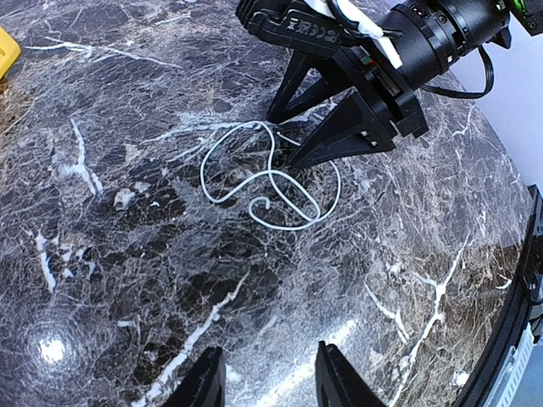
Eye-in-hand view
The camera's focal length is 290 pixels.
Seen from the camera, the point at (363, 74) lies at a depth of sixteen centimetres.
Between the point at (413, 236) and the point at (148, 148), the one more in the foreground is the point at (148, 148).
The distance separating the point at (363, 74) and the point at (148, 148) is roughly sixteen centimetres.
Taking depth into account, the point at (428, 245) and the point at (440, 310) are seven centimetres apart.
